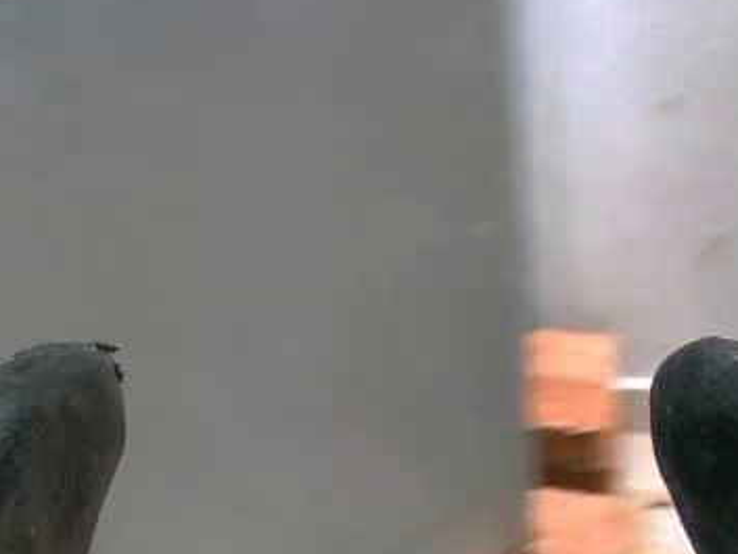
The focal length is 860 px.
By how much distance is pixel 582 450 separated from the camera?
96.8 cm

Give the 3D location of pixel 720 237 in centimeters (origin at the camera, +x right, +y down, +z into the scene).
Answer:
(42.2, -4.6, 105.4)

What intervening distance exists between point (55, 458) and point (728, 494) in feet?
0.216

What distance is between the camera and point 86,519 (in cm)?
8.8

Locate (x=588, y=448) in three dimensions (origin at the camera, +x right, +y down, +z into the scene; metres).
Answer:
(0.247, 0.195, 0.965)

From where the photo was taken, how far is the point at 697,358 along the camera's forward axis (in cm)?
9.7

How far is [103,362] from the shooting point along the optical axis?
0.307ft

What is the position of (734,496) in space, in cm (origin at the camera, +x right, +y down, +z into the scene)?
(3.6, 2.2, 8.5)

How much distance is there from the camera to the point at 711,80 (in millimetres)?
967

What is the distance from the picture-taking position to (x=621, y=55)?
967mm

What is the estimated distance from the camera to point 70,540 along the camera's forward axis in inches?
3.18

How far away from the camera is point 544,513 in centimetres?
86.8

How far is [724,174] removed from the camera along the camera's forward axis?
1015mm
